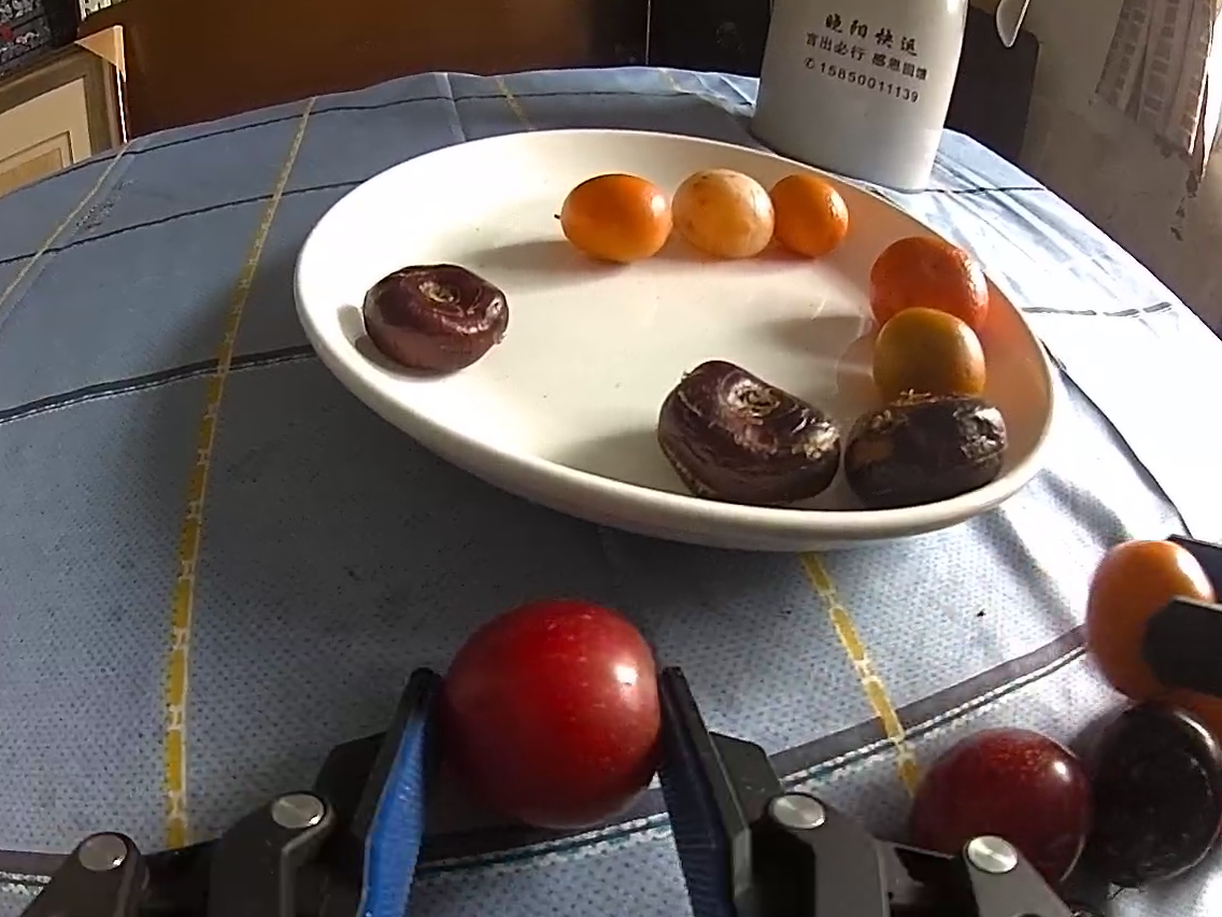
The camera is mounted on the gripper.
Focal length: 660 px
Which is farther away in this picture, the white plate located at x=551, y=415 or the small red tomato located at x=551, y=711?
I'd go with the white plate.
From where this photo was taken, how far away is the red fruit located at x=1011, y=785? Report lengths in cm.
Maybe 9.0 cm.
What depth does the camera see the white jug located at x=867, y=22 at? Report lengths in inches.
Roughly 11.2 in.
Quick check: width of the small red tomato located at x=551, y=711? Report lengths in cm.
3.6 cm
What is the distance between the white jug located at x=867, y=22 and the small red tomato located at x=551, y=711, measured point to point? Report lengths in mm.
I'd say 437 mm.
